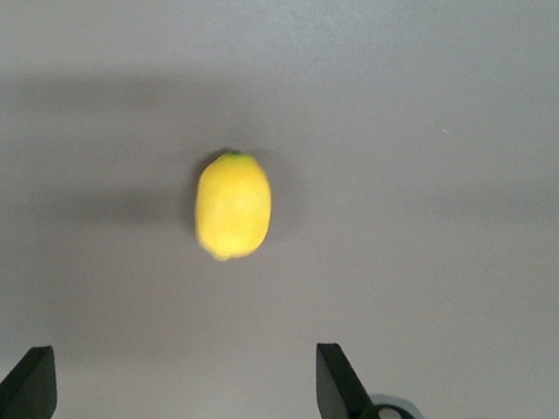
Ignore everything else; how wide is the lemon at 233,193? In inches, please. 2.4 inches
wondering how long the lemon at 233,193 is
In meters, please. 0.085 meters
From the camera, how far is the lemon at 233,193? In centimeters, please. 34.5 centimeters
